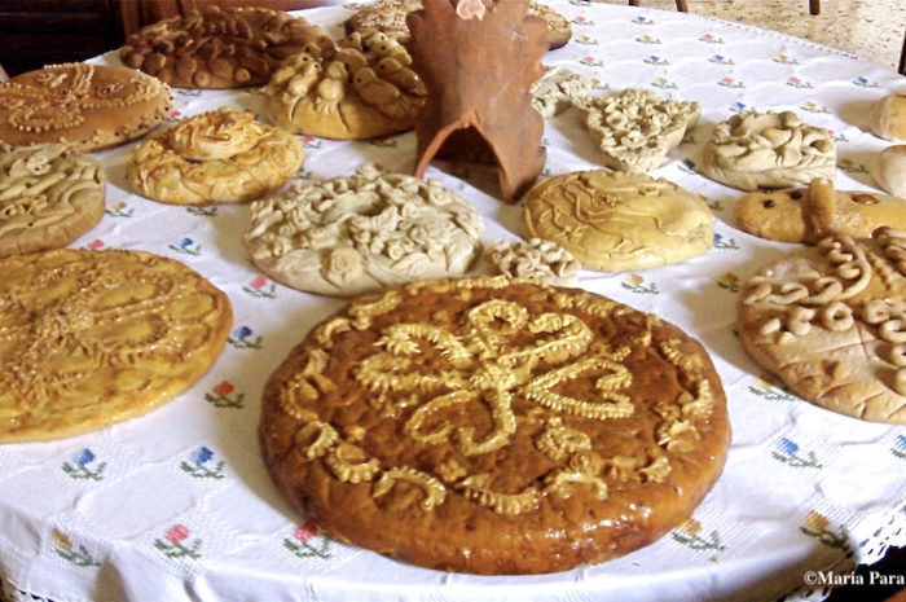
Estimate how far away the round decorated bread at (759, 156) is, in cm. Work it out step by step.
Edge pixels: (701, 151), (836, 151)
Physical size ≈ 33.8 cm
Size in pixels = 836 − 701 = 135 px
Focal length ≈ 960 px
Distance from the camera = focal length × physical size / size in pixels = 960 × 33.8 / 135 = 240.4 cm
